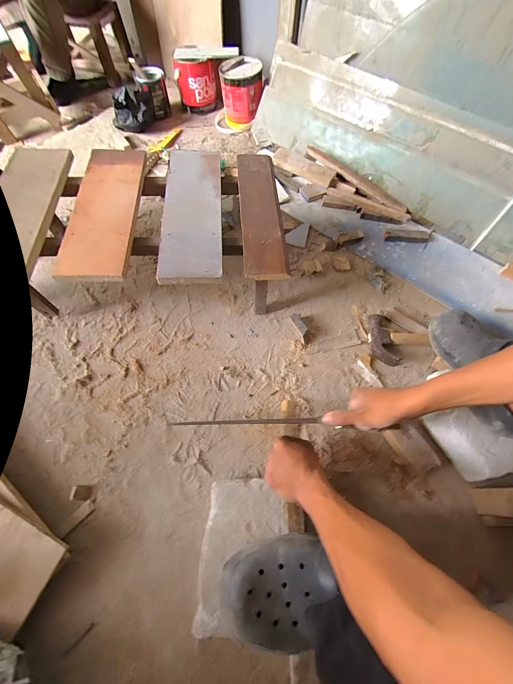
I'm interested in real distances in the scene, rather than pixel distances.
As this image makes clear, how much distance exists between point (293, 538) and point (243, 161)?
72.3 cm

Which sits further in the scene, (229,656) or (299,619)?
(229,656)

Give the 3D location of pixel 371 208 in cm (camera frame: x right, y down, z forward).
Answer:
(35.2, -40.9, 81.2)

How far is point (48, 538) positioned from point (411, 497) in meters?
0.66

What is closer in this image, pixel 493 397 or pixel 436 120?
pixel 493 397

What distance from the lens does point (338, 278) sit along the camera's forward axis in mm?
738

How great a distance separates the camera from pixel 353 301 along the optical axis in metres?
0.71

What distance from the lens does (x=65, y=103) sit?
1.10 m

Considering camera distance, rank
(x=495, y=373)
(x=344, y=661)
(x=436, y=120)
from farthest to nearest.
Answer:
(x=436, y=120), (x=495, y=373), (x=344, y=661)

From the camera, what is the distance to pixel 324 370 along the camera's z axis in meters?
0.62

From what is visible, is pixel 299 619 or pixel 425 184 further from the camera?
pixel 425 184

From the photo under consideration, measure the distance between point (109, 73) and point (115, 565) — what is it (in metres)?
1.82

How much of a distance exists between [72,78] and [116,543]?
1653 millimetres

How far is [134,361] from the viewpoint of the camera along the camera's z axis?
625mm

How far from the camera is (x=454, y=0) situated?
2.103ft

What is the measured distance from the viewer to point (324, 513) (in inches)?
12.50

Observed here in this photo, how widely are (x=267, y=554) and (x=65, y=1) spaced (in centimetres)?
165.9

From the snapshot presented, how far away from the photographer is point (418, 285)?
2.399ft

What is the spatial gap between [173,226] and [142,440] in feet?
1.43

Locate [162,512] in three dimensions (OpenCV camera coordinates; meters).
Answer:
(-0.179, 0.325, 0.505)

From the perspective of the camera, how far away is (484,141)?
71.8 centimetres

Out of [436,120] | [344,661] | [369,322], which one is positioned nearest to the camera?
[344,661]

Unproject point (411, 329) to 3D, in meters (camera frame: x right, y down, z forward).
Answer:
(0.392, -0.032, 0.670)
